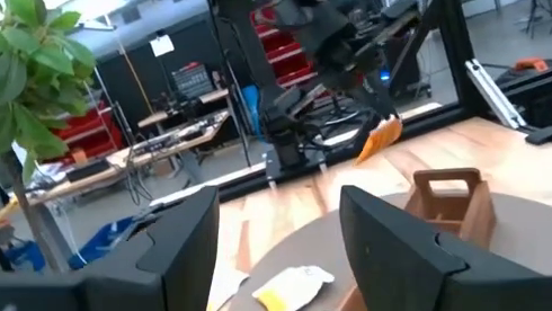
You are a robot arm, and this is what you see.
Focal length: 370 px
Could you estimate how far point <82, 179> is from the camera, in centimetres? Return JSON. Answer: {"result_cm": 212.2}
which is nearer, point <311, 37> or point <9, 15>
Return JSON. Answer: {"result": "point <9, 15>"}
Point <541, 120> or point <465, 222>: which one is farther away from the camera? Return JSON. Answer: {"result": "point <541, 120>"}
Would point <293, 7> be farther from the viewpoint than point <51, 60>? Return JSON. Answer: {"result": true}
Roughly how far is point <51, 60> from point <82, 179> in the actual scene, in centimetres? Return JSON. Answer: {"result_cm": 208.6}
